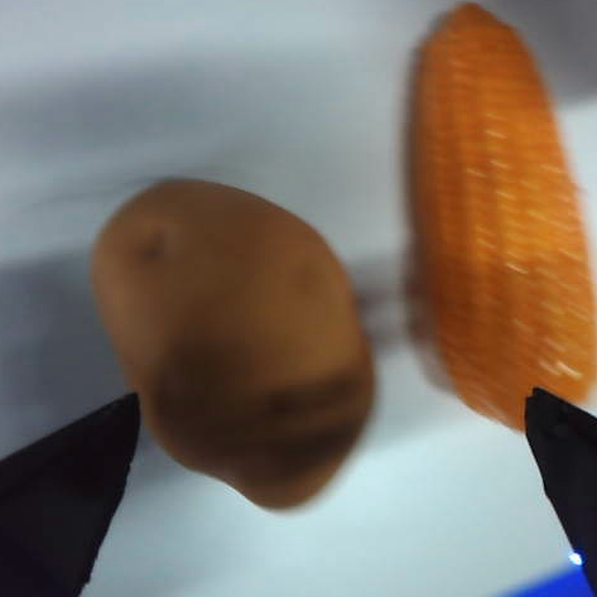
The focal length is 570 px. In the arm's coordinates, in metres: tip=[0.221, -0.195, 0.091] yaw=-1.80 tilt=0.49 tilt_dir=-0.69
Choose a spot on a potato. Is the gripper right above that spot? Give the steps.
Potato: pixel (239, 338)
Where the gripper would land: (316, 401)
Offset right in the picture: about -0.021 m
Offset up in the picture: about 0.017 m
Picture right, in the arm's axes = (cos(yaw), sin(yaw)) = (cos(-1.80), sin(-1.80)) = (-0.227, -0.974)
Picture up, in the arm's axes = (-sin(yaw), cos(yaw)) = (0.974, -0.227)
Move = offset right * picture right + offset up * picture up = -0.021 * (-0.227, -0.974) + 0.017 * (0.974, -0.227) = (0.021, 0.017) m
Goal = tip + move = (0.221, -0.195) + (0.021, 0.017) = (0.242, -0.178) m
Length of the move = sqrt(0.021^2 + 0.017^2) = 0.027 m
Lined up (within 0.02 m)? 0.027 >= 0.02, so no
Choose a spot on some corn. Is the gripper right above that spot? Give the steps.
Corn: pixel (504, 244)
Where the gripper would land: (316, 401)
Offset right in the picture: about 0.061 m
Offset up in the picture: about 0.045 m
Picture right, in the arm's axes = (cos(yaw), sin(yaw)) = (cos(-1.80), sin(-1.80)) = (-0.227, -0.974)
Picture up, in the arm's axes = (-sin(yaw), cos(yaw)) = (0.974, -0.227)
Move = offset right * picture right + offset up * picture up = 0.061 * (-0.227, -0.974) + 0.045 * (0.974, -0.227) = (0.030, -0.070) m
Goal = tip + move = (0.221, -0.195) + (0.030, -0.070) = (0.251, -0.265) m
Length of the move = sqrt(0.030^2 + (-0.070)^2) = 0.076 m
Lined up (within 0.02 m)? 0.076 >= 0.02, so no
